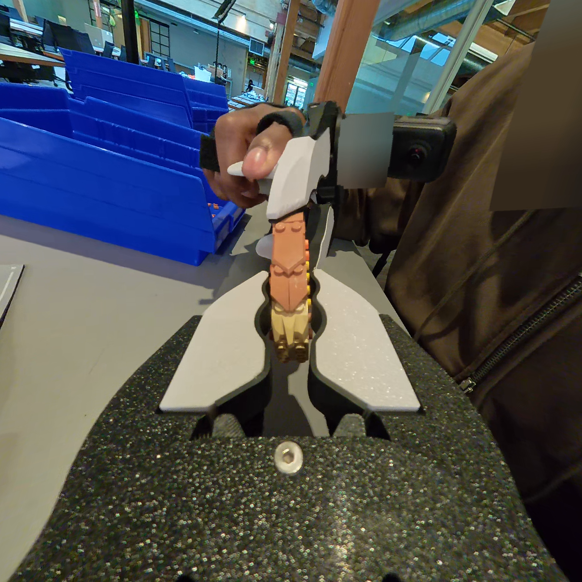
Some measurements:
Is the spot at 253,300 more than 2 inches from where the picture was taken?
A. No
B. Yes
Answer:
B.
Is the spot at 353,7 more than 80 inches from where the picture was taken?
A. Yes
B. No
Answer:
B.
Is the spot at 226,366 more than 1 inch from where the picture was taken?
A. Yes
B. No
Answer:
A.
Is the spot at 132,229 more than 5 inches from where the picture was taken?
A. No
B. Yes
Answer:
B.
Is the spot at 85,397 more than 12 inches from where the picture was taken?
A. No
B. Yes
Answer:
A.
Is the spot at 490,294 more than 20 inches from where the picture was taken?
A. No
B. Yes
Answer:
A.
